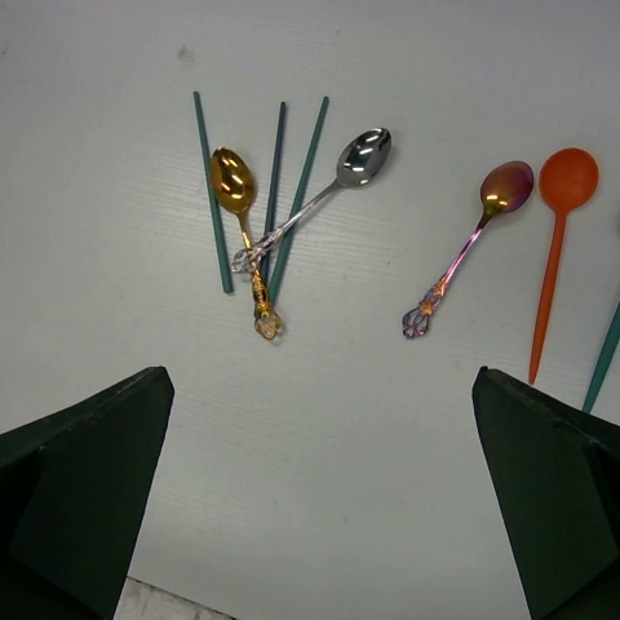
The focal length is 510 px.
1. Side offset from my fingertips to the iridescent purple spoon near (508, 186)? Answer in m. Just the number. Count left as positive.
-0.139
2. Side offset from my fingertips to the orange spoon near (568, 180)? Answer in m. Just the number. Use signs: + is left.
-0.182
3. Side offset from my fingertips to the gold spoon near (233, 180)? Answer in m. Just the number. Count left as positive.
0.071
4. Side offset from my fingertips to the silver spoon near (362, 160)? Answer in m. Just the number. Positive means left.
-0.032
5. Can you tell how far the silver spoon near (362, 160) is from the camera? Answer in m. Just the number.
0.395
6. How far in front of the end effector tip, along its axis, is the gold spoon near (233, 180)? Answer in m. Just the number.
0.266
